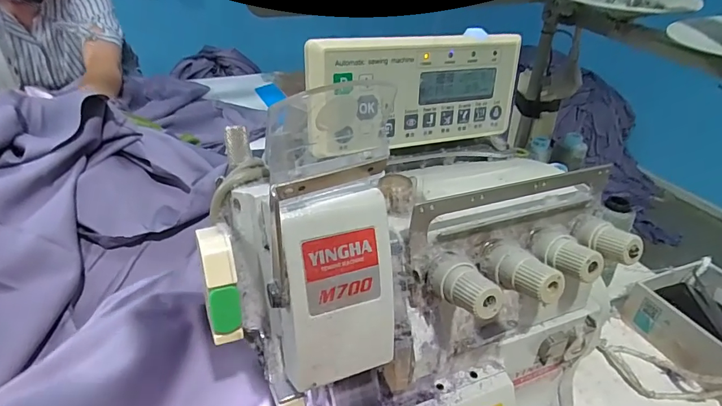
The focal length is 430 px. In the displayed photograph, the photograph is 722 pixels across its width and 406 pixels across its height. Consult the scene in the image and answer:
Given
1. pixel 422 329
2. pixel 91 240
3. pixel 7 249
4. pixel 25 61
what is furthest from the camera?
pixel 25 61

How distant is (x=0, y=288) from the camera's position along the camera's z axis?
36.5 centimetres

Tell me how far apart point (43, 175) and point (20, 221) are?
0.050 metres

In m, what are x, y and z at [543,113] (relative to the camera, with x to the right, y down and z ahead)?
(0.248, -0.121, 0.590)

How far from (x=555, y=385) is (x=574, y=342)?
0.052 meters

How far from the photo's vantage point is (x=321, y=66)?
9.78 inches

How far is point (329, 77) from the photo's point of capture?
253 mm

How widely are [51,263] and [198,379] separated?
8.87 inches

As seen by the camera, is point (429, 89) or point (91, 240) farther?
point (91, 240)

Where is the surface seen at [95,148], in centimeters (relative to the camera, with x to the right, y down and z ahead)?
(-27.6, -5.6, 45.3)

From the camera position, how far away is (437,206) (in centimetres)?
21.6

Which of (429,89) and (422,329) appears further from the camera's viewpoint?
(429,89)

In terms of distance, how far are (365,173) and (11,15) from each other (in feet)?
3.985

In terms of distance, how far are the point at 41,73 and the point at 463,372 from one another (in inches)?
50.03

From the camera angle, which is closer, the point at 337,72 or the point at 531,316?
the point at 337,72

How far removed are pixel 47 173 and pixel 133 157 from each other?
0.079 meters

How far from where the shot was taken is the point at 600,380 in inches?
15.72

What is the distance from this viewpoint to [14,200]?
40.3 cm

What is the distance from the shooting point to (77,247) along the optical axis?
40.1cm

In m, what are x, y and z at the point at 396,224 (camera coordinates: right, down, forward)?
(0.019, 0.012, 0.234)

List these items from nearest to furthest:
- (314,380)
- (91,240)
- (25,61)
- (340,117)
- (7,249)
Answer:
(314,380), (340,117), (7,249), (91,240), (25,61)

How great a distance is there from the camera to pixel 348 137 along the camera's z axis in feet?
0.883

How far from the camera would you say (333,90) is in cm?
25.5
